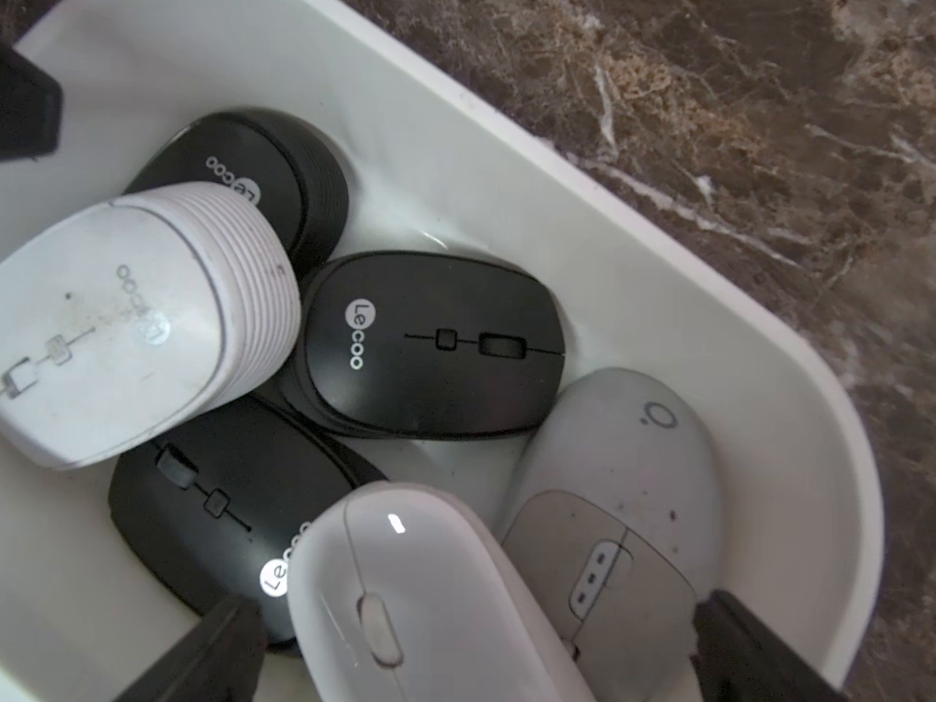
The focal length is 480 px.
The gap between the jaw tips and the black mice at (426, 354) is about 3 inches.
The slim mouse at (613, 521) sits 2 inches from the gripper's fingertips.
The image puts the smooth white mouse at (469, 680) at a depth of 4 inches.
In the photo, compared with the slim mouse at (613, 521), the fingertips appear lower.
